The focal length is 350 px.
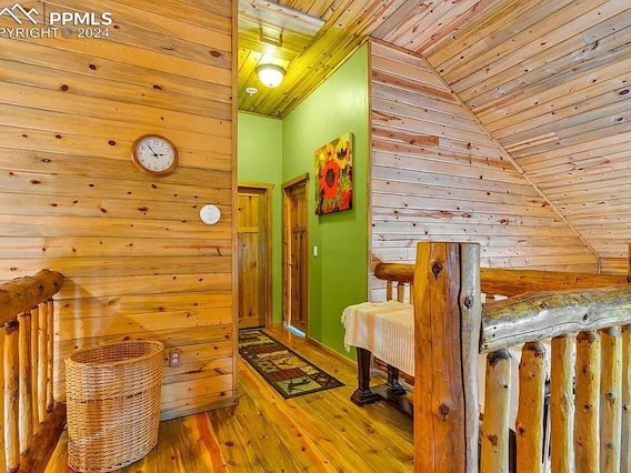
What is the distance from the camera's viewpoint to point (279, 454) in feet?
6.50

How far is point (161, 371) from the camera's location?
2.12 m

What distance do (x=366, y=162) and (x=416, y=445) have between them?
8.40 feet

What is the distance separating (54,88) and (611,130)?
14.0ft

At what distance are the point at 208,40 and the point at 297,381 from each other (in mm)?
2741

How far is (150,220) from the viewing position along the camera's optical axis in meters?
2.35

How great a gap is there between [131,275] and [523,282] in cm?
247

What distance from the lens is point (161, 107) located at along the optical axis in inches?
93.4

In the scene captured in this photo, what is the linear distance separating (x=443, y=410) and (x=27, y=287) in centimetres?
171

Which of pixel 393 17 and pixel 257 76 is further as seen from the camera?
pixel 257 76

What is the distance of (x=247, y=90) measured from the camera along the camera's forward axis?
13.7 ft

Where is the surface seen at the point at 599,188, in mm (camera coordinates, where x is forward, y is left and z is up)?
(3572, -2992, 509)

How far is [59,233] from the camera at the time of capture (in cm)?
214

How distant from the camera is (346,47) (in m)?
3.30

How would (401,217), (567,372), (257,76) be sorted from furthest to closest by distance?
(257,76)
(401,217)
(567,372)

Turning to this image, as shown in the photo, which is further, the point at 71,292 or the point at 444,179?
the point at 444,179

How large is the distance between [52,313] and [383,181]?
8.46 feet

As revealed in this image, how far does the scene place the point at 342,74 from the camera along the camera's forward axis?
3539 millimetres

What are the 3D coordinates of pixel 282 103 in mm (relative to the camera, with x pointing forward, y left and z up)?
(4602, 422, 1737)

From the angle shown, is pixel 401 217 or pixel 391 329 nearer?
pixel 391 329

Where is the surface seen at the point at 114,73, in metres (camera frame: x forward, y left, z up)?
(2.26, 1.26, 1.03)

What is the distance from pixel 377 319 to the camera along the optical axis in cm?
236

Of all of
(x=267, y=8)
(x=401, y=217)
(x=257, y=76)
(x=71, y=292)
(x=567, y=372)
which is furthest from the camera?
(x=257, y=76)
